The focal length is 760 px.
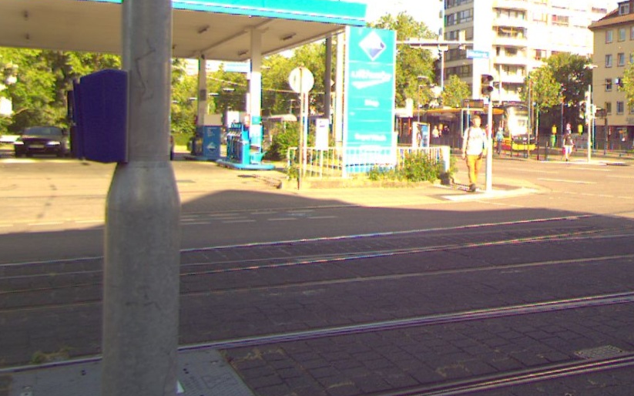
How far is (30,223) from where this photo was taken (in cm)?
1208

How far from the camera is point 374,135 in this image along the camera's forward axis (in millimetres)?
20026

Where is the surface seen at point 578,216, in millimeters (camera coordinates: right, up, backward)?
(4096, -308, -11493)

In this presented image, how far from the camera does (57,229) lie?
1115 cm

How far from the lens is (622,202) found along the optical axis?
539 inches

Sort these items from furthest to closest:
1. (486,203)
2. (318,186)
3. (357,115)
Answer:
(357,115) → (318,186) → (486,203)

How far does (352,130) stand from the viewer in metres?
19.8

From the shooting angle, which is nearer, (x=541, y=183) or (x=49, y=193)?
(x=49, y=193)

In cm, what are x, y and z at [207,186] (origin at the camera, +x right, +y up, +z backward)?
(-231, 28, -1759)

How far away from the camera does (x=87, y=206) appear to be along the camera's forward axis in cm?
1482

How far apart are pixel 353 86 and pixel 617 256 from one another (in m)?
12.7

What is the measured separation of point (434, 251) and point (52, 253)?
4007 millimetres

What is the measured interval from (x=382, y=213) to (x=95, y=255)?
523 cm

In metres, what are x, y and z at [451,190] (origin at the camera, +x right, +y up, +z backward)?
(3.10, 0.15, -17.45)

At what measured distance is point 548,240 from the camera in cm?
891

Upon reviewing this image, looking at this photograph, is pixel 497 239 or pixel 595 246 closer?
pixel 595 246

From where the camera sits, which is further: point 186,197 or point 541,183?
point 541,183

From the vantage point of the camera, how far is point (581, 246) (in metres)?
8.49

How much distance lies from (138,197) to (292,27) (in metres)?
13.2

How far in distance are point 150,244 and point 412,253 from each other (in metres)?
3.07

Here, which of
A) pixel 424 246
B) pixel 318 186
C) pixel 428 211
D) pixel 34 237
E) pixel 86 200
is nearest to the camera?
pixel 424 246

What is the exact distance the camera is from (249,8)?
22905 mm

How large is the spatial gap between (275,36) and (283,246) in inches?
890
